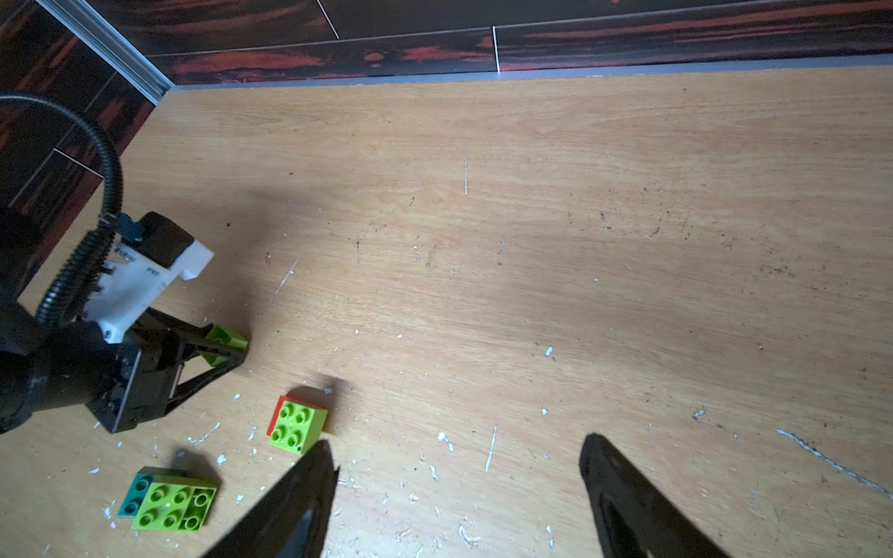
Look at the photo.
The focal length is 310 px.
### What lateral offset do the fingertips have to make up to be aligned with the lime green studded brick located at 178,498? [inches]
9.4 inches left to line up with the lime green studded brick located at 178,498.

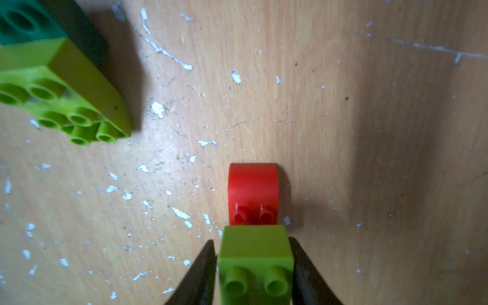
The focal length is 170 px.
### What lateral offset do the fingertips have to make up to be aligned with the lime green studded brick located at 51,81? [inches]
3.2 inches left to line up with the lime green studded brick located at 51,81.

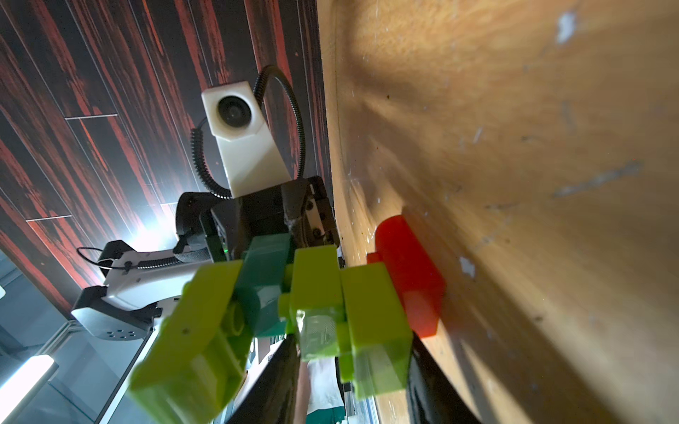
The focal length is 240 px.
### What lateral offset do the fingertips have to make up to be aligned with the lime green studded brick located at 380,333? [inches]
0.4 inches right to line up with the lime green studded brick located at 380,333.

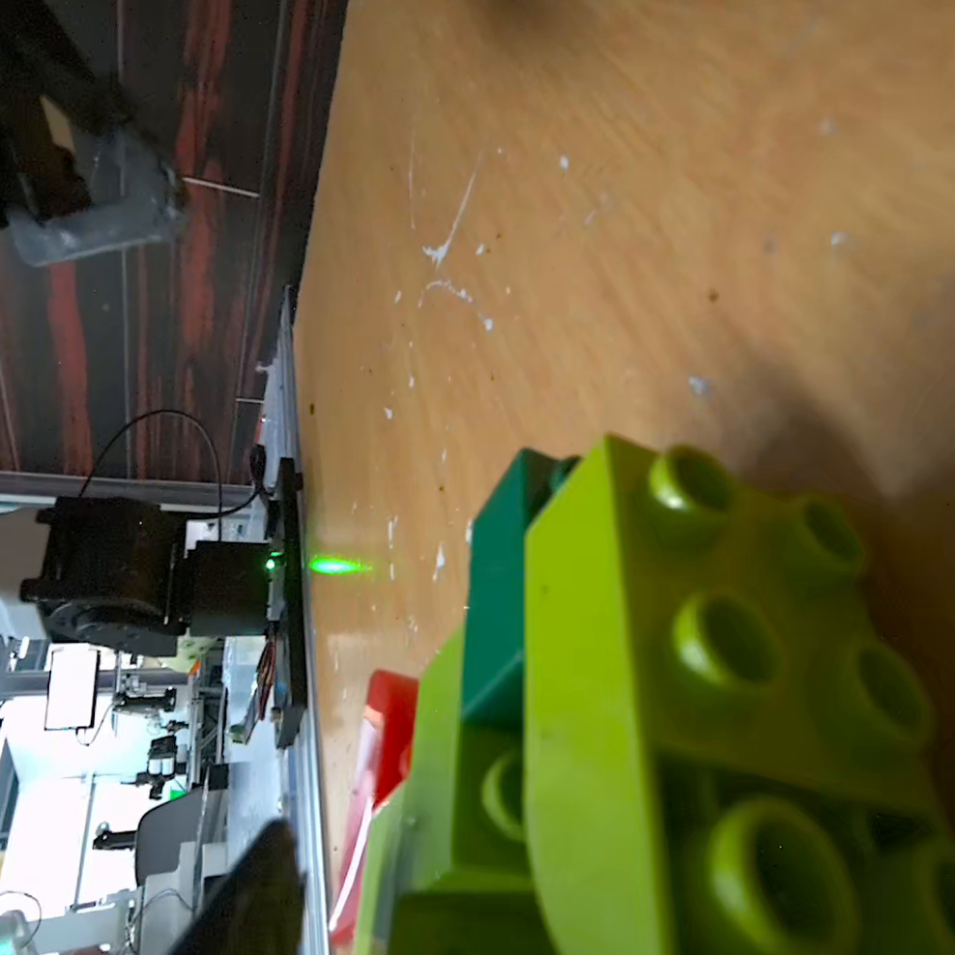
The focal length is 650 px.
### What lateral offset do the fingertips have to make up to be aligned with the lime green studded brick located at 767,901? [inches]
0.8 inches right to line up with the lime green studded brick located at 767,901.

